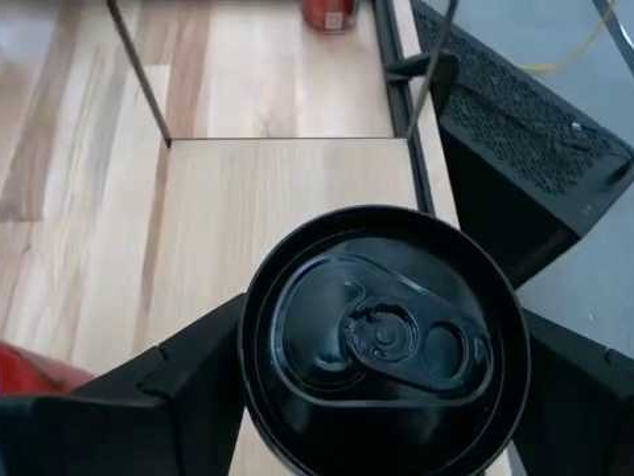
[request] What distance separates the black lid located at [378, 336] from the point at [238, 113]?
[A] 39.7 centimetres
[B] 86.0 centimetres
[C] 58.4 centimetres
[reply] [A] 39.7 centimetres
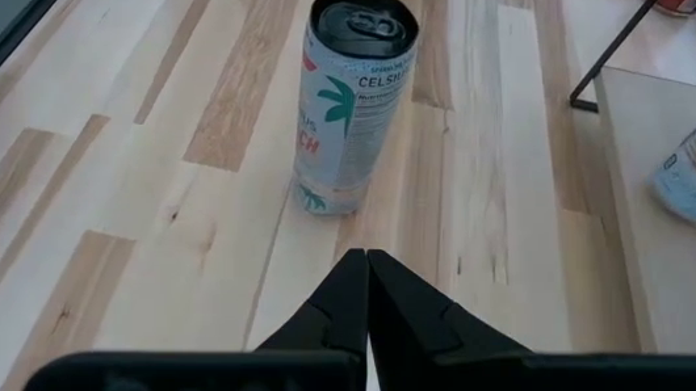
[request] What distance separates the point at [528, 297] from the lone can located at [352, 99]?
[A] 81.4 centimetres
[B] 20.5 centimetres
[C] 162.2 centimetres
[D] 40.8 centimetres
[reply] [B] 20.5 centimetres
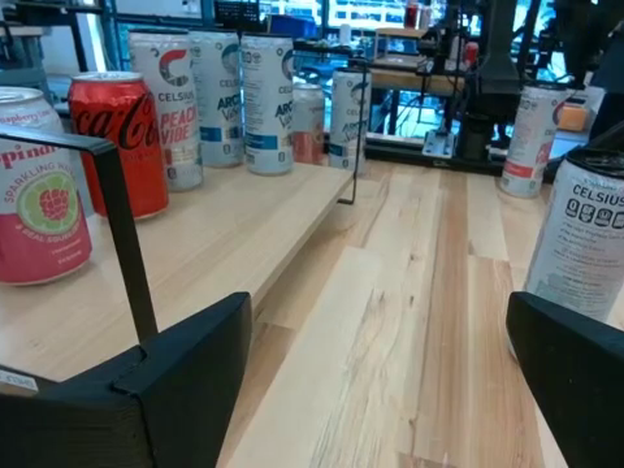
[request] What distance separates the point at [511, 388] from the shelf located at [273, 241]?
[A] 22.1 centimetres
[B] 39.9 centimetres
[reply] [A] 22.1 centimetres
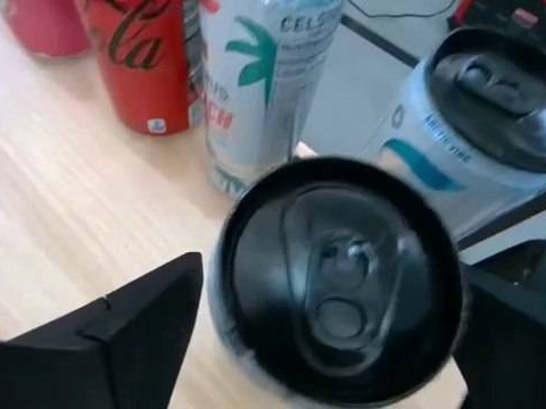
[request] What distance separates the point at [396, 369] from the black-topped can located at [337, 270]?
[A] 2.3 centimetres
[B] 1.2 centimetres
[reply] [A] 2.3 centimetres
